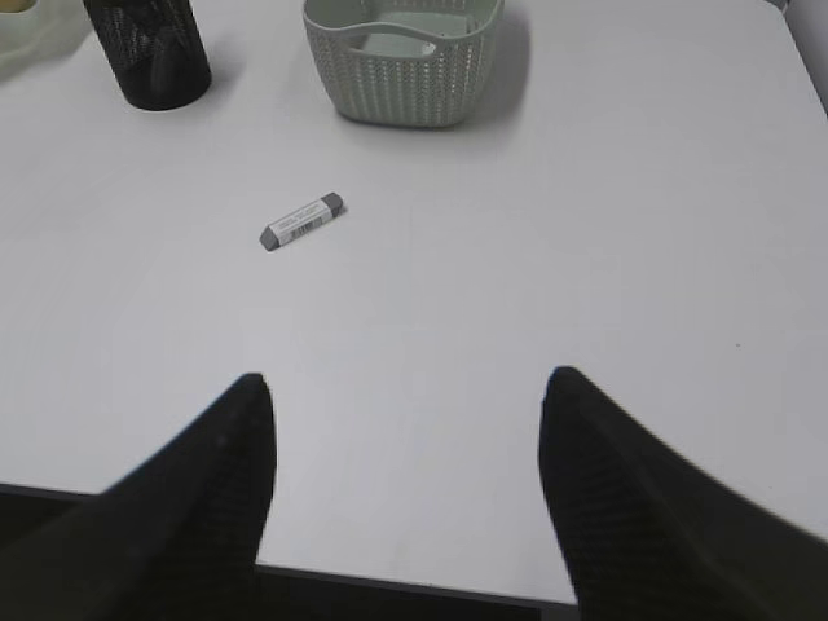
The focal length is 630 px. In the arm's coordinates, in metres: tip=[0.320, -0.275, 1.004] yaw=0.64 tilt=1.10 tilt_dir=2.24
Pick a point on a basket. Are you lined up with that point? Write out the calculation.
Basket: pixel (406, 64)
Going straight down, the gripper lands: below the picture
Gap right in the picture ≈ -0.005 m
Gap up in the picture ≈ 0.359 m
Picture right, in the arm's axes = (cos(yaw), sin(yaw)) = (cos(0.64), sin(0.64)) = (0.802, 0.597)
Picture up, in the arm's axes = (-sin(yaw), cos(yaw)) = (-0.597, 0.802)
Move = gap right * picture right + gap up * picture up = -0.005 * (0.802, 0.597) + 0.359 * (-0.597, 0.802) = (-0.218, 0.285) m
Goal = tip + move = (0.320, -0.275) + (-0.218, 0.285) = (0.102, 0.010) m
Length of the move = sqrt((-0.218)^2 + 0.285^2) = 0.359 m
Lined up (within 0.02 m)? 0.359 >= 0.02, so no
